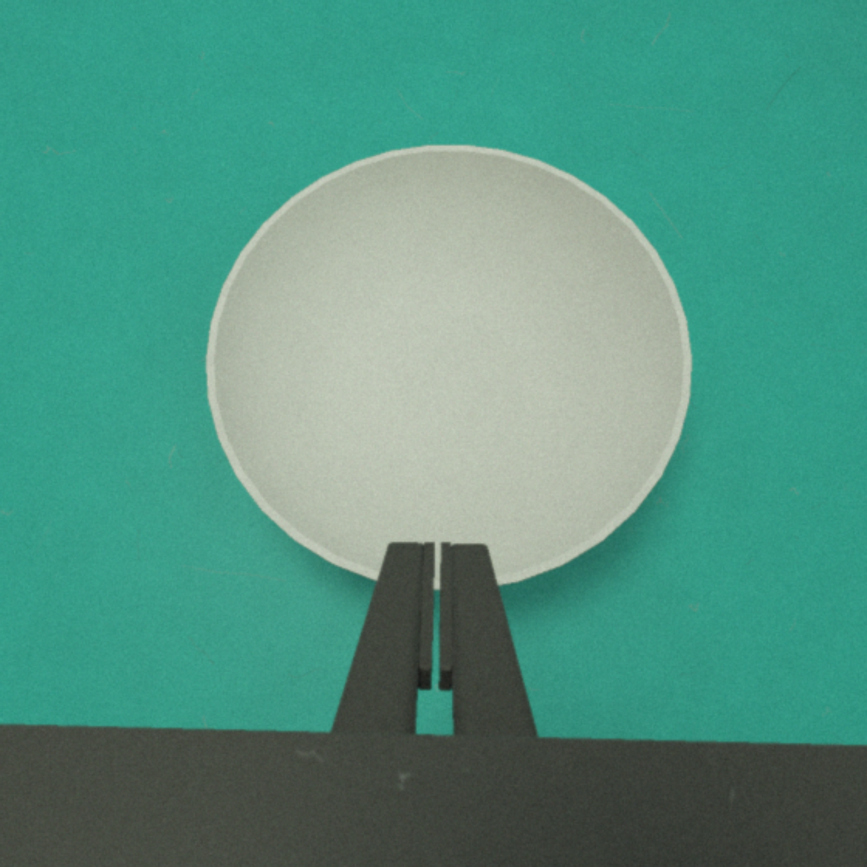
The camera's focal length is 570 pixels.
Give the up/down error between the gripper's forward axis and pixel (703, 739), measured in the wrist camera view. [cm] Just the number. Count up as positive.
-15.5
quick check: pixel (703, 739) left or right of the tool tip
right
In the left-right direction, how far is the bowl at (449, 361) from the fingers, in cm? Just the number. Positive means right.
0.4
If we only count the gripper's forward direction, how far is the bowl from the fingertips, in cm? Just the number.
18.3
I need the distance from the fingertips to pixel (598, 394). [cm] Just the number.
17.8
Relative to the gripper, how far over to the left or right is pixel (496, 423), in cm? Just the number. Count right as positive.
2.7
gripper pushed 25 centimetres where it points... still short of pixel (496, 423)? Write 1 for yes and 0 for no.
0
